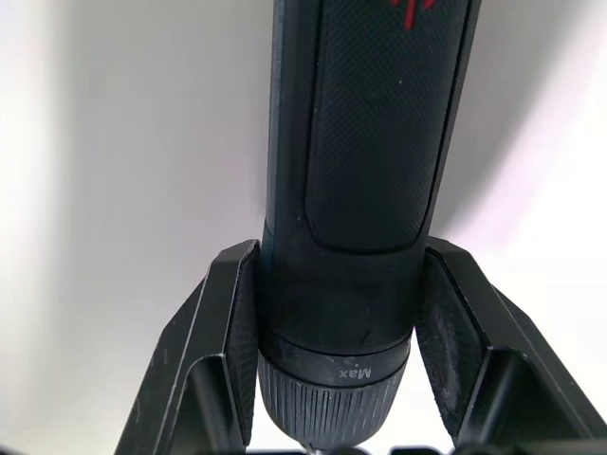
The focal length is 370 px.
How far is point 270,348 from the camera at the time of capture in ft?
0.278

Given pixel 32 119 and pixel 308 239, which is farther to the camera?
pixel 32 119

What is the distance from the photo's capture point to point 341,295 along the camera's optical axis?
0.074 metres

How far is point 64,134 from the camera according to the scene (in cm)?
10.4

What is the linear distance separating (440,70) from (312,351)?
6.0cm

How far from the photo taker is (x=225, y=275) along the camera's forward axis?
75 mm

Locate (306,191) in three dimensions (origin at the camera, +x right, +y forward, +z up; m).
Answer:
(0.000, 0.068, 0.006)

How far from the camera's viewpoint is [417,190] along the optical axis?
69 mm

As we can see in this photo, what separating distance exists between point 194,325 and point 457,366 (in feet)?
0.158

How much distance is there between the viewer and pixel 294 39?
0.201ft

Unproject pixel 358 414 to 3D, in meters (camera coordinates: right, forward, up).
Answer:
(0.012, 0.086, -0.044)

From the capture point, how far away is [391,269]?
0.073 metres

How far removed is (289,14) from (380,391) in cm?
8.0

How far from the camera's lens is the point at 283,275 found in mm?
76

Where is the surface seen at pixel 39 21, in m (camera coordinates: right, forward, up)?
(-0.067, 0.092, 0.051)

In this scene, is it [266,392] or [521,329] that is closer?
[521,329]

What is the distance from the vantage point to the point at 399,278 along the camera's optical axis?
0.075m

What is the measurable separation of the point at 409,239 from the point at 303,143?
0.091ft

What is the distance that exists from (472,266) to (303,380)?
0.143ft

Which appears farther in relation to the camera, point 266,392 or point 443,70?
point 266,392

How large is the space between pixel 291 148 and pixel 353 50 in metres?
0.019
